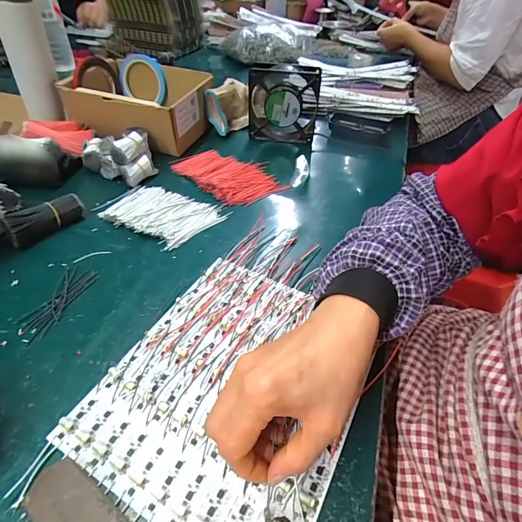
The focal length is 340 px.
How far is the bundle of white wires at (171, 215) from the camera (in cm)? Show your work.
Edge pixels: (98, 215), (228, 215)
True size ≈ 17.4 cm
Size in pixels = 228 − 98 = 130 px
Depth = focal length × true size ÷ size in pixels = 340 × 17.4 ÷ 130 = 45.5 cm
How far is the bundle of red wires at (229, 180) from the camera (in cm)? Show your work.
Edge pixels: (173, 163), (276, 193)
True size ≈ 16.6 cm
Size in pixels = √((276 − 173)² + (193 − 163)²) = 107 px
Depth = focal length × true size ÷ size in pixels = 340 × 16.6 ÷ 107 = 52.7 cm
